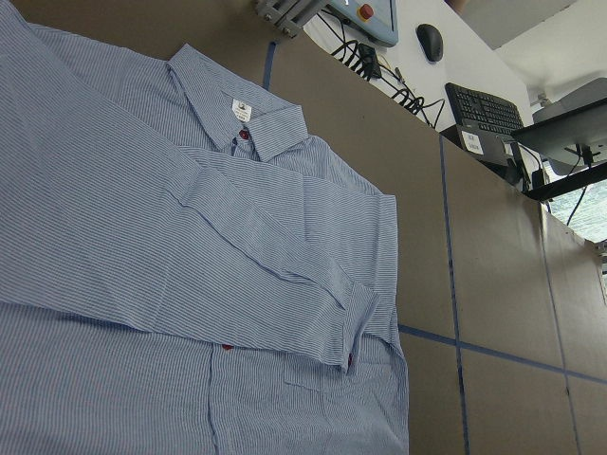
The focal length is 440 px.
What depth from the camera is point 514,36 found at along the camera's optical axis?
2169 mm

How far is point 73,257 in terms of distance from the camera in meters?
0.353

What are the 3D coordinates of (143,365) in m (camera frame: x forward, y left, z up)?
(0.368, 0.134, -0.113)

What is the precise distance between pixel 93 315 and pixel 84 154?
5.52 inches

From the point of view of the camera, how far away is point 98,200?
38.0 cm

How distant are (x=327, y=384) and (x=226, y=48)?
0.416 metres

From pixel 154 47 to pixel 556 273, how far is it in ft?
3.270

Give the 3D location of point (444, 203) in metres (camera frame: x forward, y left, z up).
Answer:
(0.787, -0.250, 0.048)

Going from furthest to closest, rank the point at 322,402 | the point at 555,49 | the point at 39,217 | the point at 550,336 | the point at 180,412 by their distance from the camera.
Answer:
the point at 555,49 > the point at 550,336 > the point at 322,402 > the point at 180,412 > the point at 39,217

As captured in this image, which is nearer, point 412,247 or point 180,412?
point 180,412

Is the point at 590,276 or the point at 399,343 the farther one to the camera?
the point at 590,276

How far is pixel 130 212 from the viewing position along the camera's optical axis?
0.395 m

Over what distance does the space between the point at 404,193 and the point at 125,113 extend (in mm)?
445

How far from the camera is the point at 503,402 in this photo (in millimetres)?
725

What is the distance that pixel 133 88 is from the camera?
44.0cm

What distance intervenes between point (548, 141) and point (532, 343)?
499mm

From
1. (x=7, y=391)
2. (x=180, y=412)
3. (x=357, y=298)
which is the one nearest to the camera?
(x=7, y=391)

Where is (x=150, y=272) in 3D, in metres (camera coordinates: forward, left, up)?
(0.391, 0.136, -0.038)

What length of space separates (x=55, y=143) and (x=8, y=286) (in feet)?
0.410

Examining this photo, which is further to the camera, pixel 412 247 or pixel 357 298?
pixel 412 247

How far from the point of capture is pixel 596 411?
966 millimetres

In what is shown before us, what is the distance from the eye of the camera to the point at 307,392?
471 mm

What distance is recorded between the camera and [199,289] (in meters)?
0.420
